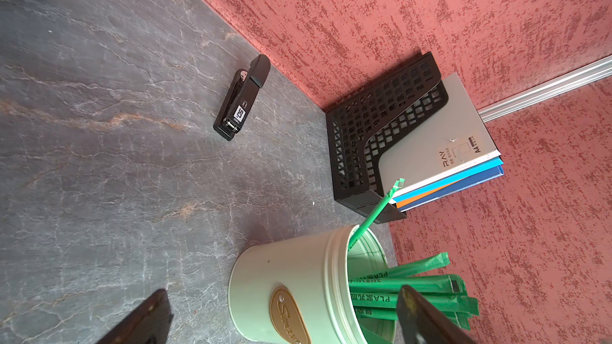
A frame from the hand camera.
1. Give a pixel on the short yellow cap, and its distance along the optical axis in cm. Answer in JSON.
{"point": null, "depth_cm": null}
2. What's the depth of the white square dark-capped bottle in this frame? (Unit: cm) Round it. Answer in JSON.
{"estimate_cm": null}
